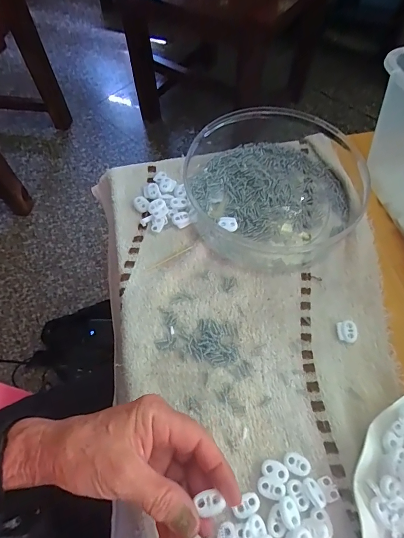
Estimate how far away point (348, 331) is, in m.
0.35
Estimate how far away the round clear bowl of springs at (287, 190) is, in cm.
41.7
